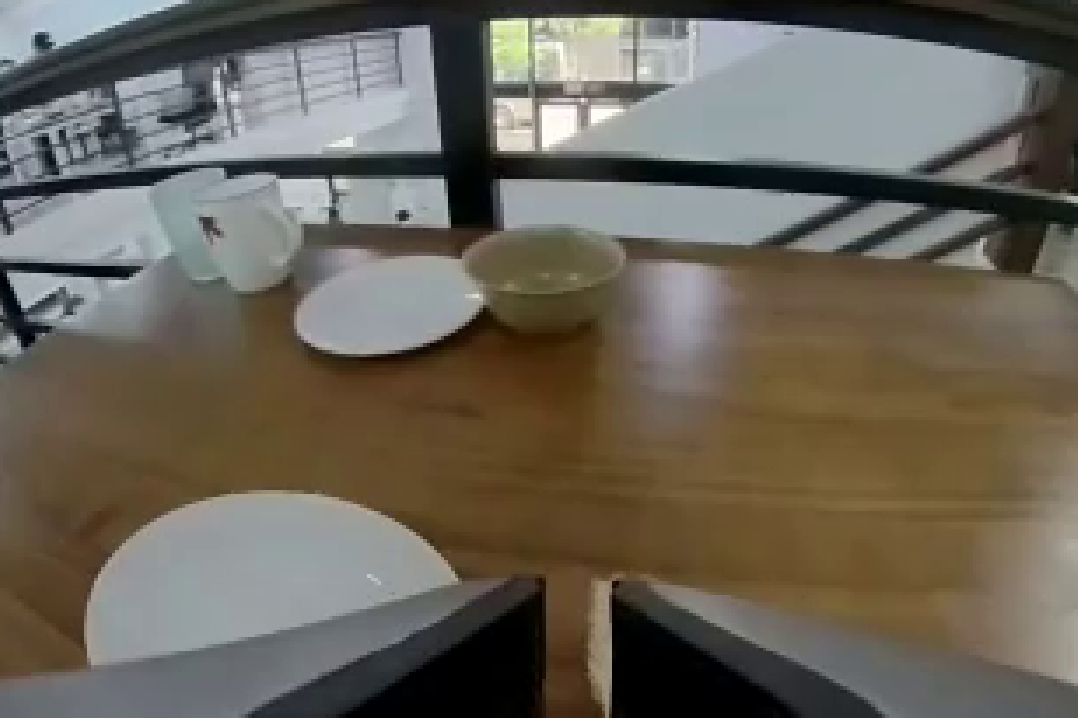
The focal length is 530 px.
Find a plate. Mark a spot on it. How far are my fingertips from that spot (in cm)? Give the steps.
Where the fingertips would meet: at (553, 573), depth ≈ 10.7 cm
Plate: at (393, 306), depth ≈ 41.2 cm
Ahead = object depth − fingertip depth = 41.2 − 10.7 = 30.5 cm
Right of the fingertips ≈ -14.7 cm
Down from the fingertips ≈ -6.6 cm
Distance = √(ahead² + right² + down²) = √(30.5² + (-14.7)² + (-6.6)²) = 34.5 cm
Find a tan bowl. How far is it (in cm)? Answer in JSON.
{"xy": [547, 274], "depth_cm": 42.4}
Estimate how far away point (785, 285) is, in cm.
44.7
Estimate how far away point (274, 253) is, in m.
0.433
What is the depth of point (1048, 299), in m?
0.426
